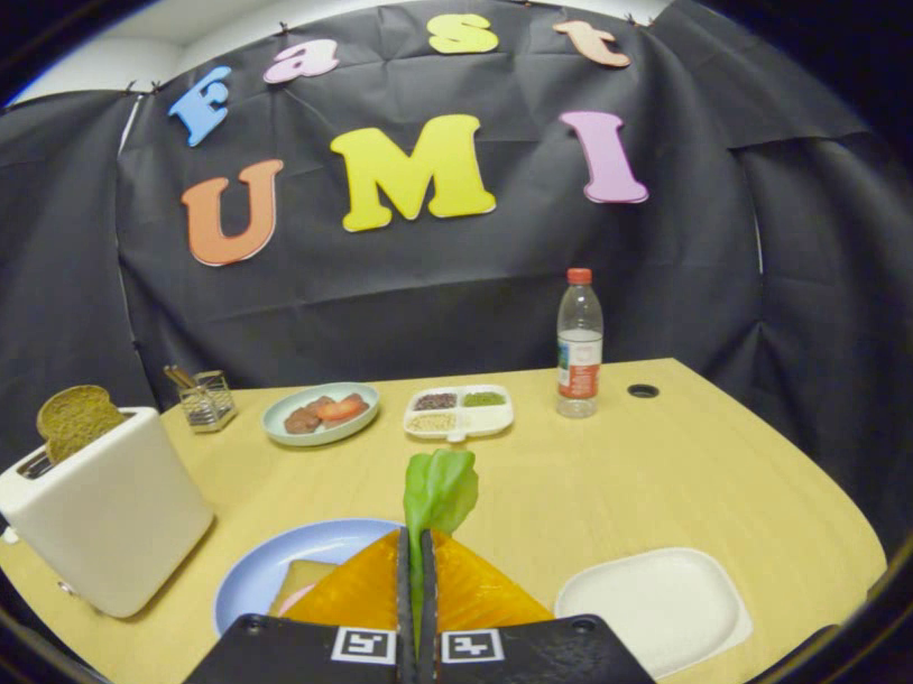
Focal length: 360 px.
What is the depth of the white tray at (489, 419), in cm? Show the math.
True size ≈ 16.8 cm
Edge pixels: (403, 418), (513, 410)
Size in pixels = √((513 - 403)² + (418 - 410)²) = 110 px
Depth = focal length × true size / size in pixels = 360 × 16.8 / 110 = 55.0 cm
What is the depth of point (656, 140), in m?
0.58
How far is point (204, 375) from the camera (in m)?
0.62
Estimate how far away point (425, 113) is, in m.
0.65
